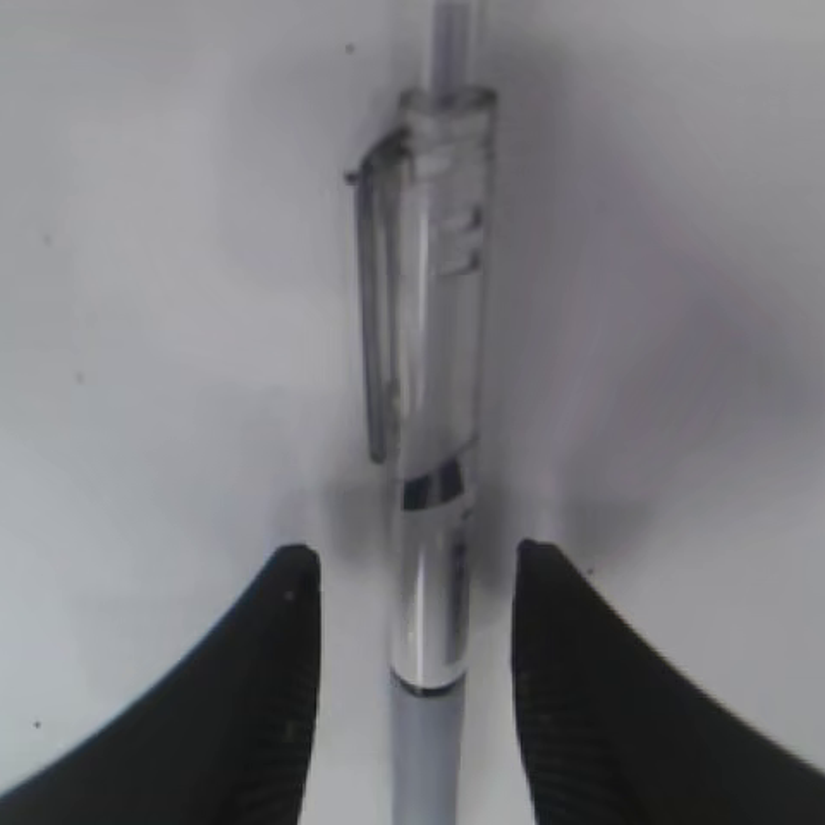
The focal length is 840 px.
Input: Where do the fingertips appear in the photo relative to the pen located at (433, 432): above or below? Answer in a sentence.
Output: The fingertips appear below the pen located at (433, 432) in the photo.
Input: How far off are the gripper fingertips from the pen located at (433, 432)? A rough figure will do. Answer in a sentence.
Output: The distance from the fingertips to the pen located at (433, 432) is 3 cm.
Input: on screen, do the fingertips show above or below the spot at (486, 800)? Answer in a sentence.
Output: In the picture, the fingertips are above the spot at (486, 800).
